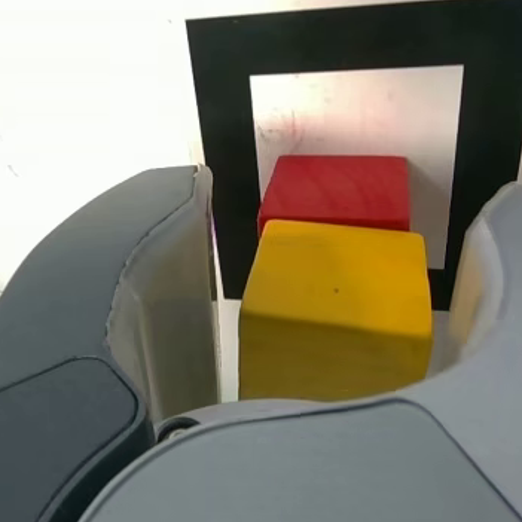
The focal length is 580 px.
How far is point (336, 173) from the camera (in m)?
0.176
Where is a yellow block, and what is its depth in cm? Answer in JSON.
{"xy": [362, 332], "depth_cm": 11.7}
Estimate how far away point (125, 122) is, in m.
0.198
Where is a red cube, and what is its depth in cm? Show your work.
Location: (359, 191)
Opposite edges: (266, 194), (408, 191)
Apparent size = √((408 − 266)² + (194 − 191)²) = 142 px
Actual size ≈ 4.0 cm
Depth = focal length × actual size ÷ apparent size = 580 × 4.0 ÷ 142 = 16.3 cm
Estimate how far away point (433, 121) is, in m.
0.172
